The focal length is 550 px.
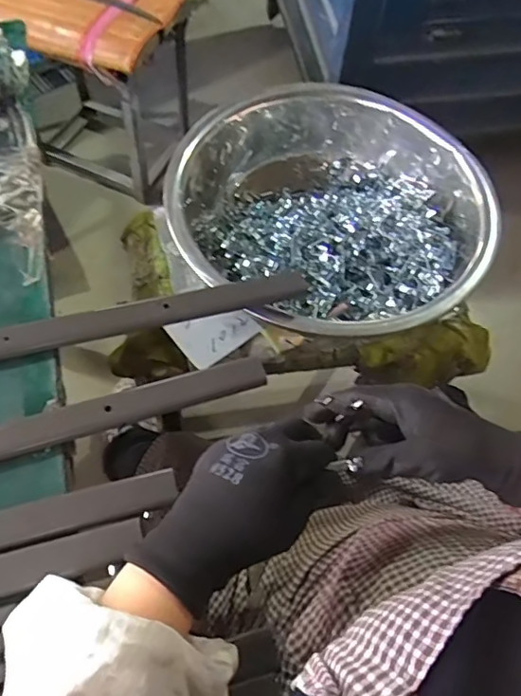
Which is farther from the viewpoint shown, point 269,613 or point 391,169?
point 391,169

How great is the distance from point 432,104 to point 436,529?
1.40m

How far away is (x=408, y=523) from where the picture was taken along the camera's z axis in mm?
468

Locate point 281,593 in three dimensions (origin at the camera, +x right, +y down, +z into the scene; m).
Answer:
(0.019, 0.222, 0.495)

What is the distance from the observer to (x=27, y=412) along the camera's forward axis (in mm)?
470

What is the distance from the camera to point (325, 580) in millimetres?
443

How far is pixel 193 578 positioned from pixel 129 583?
0.04 meters

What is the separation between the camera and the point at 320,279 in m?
0.64

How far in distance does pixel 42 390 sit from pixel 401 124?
586 mm

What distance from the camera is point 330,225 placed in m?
0.67

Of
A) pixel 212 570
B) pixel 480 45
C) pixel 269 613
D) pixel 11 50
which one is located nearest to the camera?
pixel 212 570

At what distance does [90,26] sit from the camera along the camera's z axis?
3.717ft

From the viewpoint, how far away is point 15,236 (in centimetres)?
56.1

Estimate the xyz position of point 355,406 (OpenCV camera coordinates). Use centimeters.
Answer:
(7.0, 4.3, 40.2)

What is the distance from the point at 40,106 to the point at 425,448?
196.7 cm

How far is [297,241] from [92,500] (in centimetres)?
37.3

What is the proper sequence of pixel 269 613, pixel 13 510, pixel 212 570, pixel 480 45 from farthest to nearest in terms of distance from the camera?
pixel 480 45, pixel 269 613, pixel 13 510, pixel 212 570

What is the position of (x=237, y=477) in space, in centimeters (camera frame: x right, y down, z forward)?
(-1.5, 8.2, 34.7)

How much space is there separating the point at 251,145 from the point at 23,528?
566 millimetres

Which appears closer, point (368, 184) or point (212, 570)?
point (212, 570)

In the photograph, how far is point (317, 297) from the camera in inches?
24.67

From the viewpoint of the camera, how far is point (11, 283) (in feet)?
1.74
